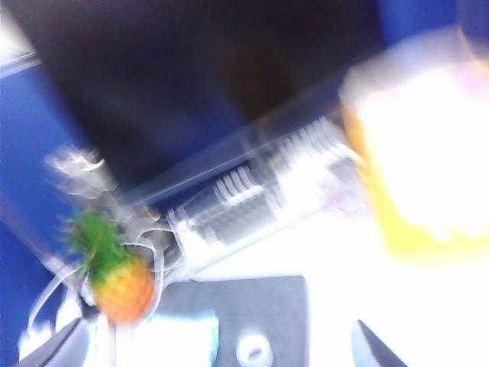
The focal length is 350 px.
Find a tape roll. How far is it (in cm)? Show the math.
Pixel: (254, 351)
Edges: (236, 350), (271, 350)
Apparent size = 271 - 236 = 35 px
Actual size ~ 4.7 cm
Distance from the camera = focal length * actual size / apparent size = 350 * 4.7 / 35 = 47.0 cm
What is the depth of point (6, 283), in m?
0.559
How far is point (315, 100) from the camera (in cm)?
68.5
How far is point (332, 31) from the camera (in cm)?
63.6
